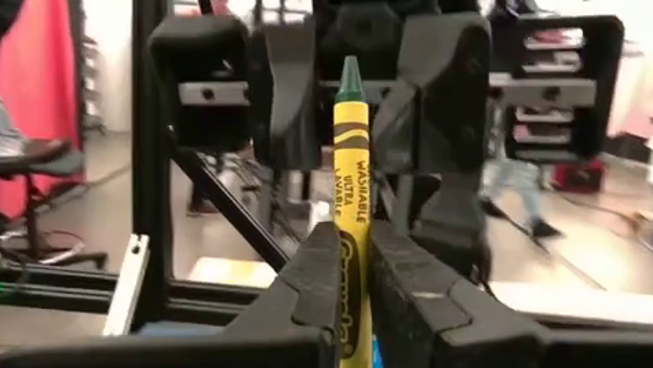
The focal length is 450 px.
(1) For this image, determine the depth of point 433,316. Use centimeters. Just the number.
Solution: 6.5
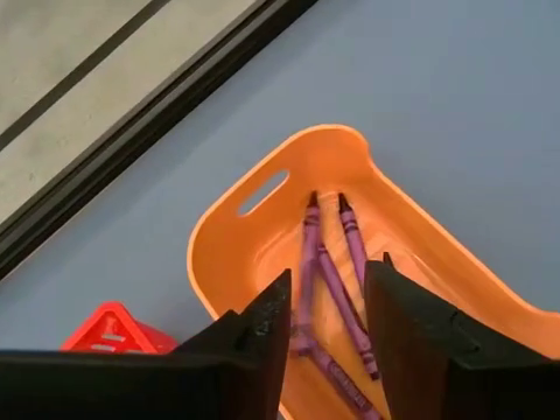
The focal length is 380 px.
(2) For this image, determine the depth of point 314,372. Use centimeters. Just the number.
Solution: 19.6
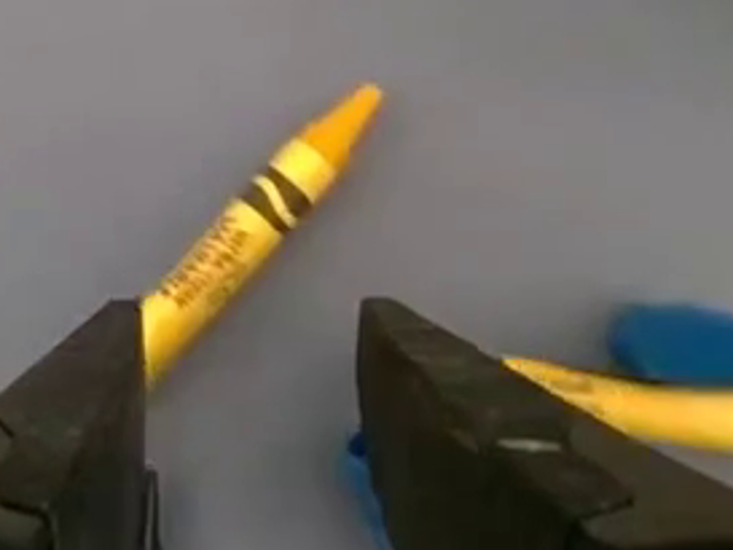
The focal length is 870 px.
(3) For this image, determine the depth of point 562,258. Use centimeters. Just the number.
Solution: 13.9
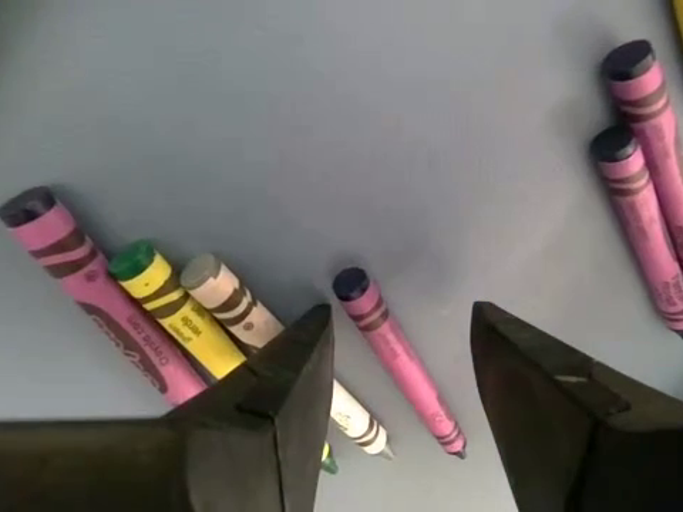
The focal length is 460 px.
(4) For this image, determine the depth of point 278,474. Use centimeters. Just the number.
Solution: 6.6
